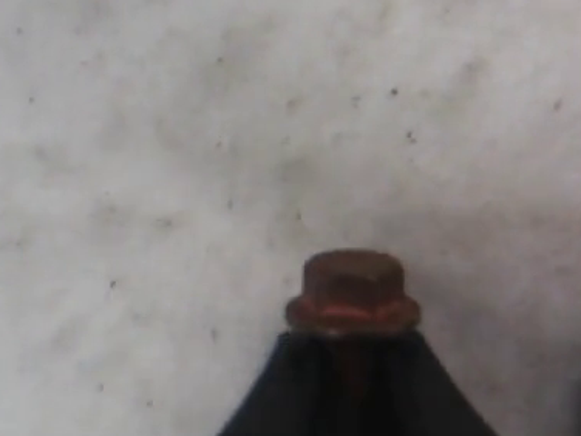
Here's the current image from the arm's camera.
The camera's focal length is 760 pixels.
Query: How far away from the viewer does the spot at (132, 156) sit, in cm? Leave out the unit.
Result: 12.9
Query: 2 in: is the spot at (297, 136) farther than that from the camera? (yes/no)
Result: yes
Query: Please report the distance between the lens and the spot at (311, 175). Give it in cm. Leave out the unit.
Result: 12.8
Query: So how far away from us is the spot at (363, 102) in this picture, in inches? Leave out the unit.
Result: 5.0
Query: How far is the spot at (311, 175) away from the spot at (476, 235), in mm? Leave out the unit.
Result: 30
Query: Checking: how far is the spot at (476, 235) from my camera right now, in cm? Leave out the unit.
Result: 12.7
